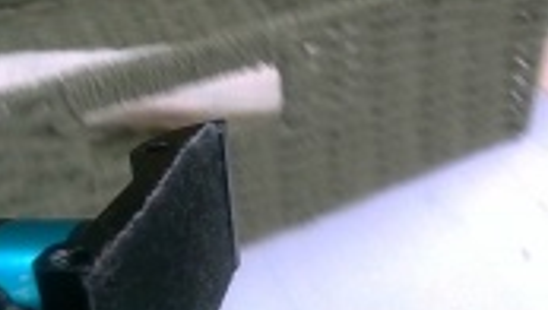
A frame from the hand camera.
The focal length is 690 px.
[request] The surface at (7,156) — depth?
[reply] about 0.274 m
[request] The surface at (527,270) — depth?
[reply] about 0.327 m
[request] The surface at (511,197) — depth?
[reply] about 0.361 m
